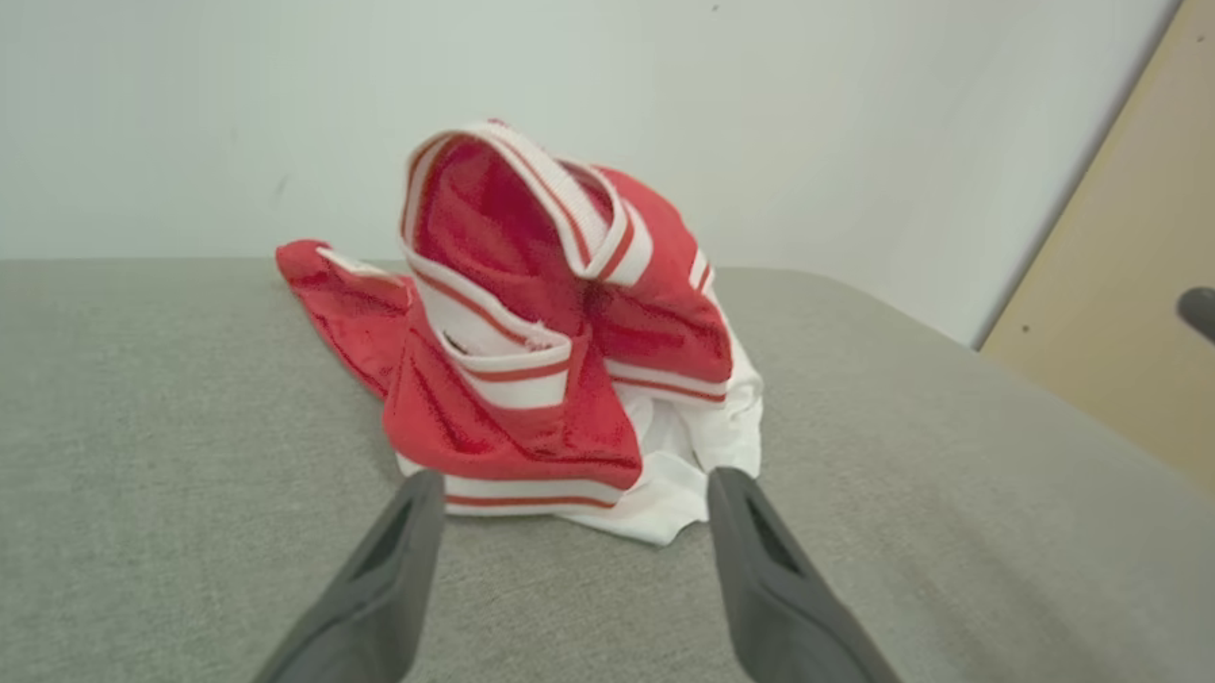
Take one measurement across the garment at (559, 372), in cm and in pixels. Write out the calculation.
Physical size ≈ 14.8 cm
Opposite edges: (421, 147), (663, 542)
Apparent size = √((663 - 421)² + (542 - 147)²) = 463 px
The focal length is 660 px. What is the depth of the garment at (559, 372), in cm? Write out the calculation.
Depth = focal length × physical size / apparent size = 660 × 14.8 / 463 = 21.1 cm
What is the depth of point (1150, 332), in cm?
83.4
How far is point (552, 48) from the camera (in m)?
0.564
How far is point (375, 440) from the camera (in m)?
0.240
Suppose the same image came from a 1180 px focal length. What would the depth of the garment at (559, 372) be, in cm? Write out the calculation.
Depth = focal length × physical size / apparent size = 1180 × 14.8 / 463 = 37.7 cm
